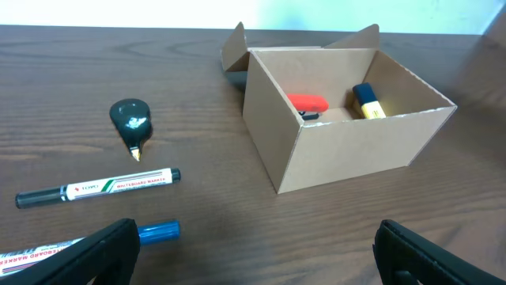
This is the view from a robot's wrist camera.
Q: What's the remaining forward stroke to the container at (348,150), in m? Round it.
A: The container at (348,150): 0.16 metres.
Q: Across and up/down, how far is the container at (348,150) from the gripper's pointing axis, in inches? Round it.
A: Move the gripper 4 inches to the right and 2 inches down.
